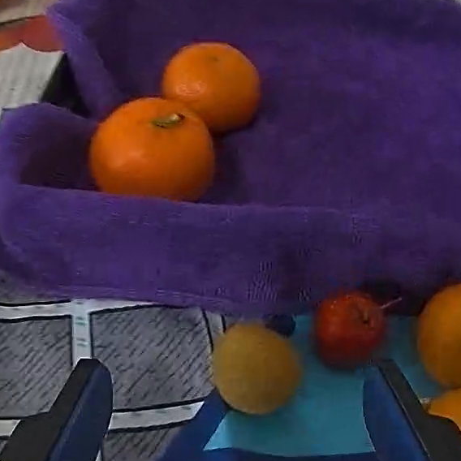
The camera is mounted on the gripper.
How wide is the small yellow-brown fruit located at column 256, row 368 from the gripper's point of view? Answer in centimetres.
approx. 2.5 centimetres

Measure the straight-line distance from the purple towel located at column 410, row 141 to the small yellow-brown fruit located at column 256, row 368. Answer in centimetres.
approx. 14.5 centimetres

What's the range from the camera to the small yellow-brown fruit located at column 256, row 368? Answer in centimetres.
approx. 12.7 centimetres

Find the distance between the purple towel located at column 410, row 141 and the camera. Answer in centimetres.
approx. 22.2 centimetres

